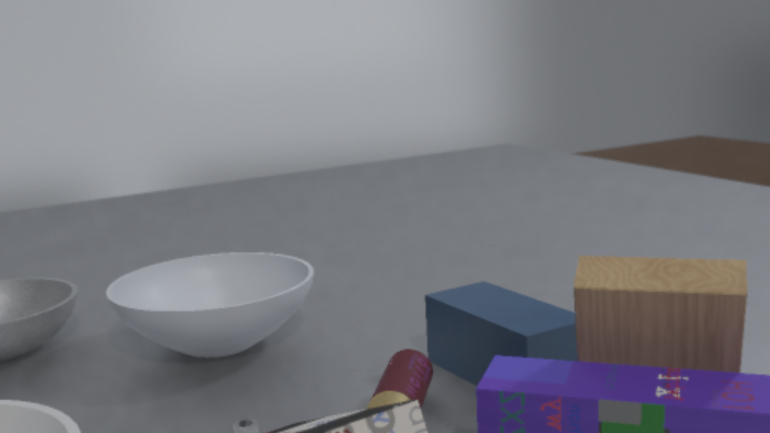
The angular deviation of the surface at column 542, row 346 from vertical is 0°.
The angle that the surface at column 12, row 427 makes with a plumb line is 29°.
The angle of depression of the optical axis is 12°.
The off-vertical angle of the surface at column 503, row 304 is 90°.
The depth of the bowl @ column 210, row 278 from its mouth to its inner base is 3 cm.
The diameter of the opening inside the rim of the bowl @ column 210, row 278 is 11 cm.
